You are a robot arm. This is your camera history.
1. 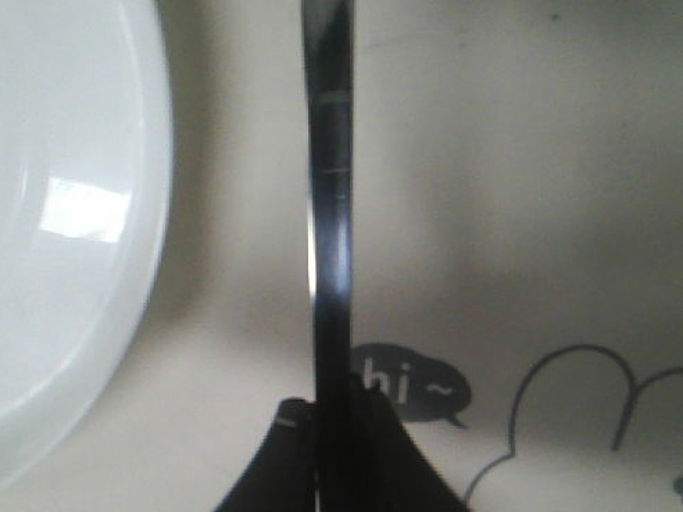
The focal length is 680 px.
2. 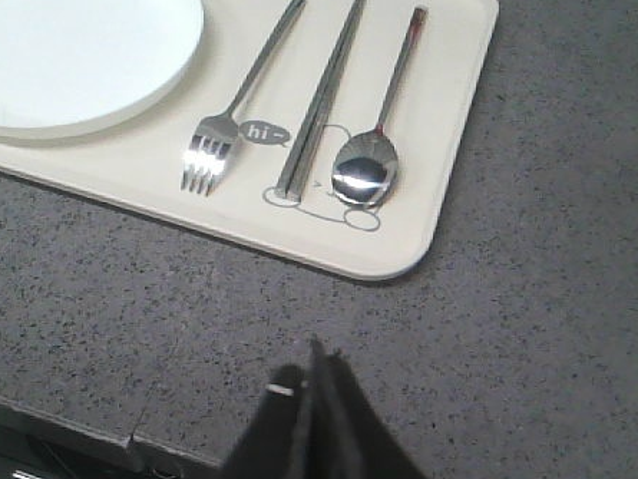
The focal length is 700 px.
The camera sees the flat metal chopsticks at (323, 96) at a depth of 436 millimeters.
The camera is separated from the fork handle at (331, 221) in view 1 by 117 millimeters.
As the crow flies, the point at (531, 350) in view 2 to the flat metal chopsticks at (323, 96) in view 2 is 195 millimeters.
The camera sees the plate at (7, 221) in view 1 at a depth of 158 millimeters.
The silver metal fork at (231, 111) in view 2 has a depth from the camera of 410 millimeters.
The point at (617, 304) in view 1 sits 154 millimeters from the camera.
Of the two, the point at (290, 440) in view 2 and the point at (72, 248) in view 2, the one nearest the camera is the point at (290, 440) in view 2.
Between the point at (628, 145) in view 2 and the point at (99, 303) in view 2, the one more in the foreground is the point at (99, 303) in view 2.
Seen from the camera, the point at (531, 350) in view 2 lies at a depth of 348 millimeters.
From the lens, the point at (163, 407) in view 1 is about 169 millimeters away.
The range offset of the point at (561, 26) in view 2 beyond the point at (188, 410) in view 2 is 169 millimeters.
